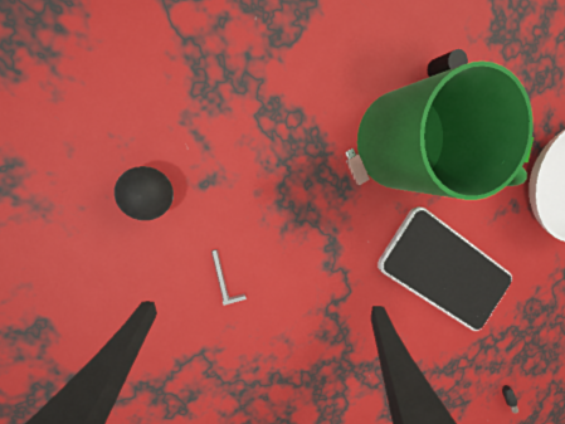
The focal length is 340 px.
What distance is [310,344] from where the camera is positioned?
0.33 metres

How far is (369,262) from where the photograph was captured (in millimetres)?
326

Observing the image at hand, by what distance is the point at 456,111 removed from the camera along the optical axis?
0.955 feet

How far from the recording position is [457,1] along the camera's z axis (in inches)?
12.08

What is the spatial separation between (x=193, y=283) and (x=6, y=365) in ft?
0.49

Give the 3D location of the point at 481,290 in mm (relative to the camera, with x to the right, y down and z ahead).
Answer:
(212, 83, 350)

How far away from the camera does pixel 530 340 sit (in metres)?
0.39

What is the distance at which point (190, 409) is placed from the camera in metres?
0.31

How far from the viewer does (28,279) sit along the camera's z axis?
267 millimetres

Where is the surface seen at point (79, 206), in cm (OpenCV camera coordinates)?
(-15.1, -0.3, 26.7)

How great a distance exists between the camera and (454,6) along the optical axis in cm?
30.7
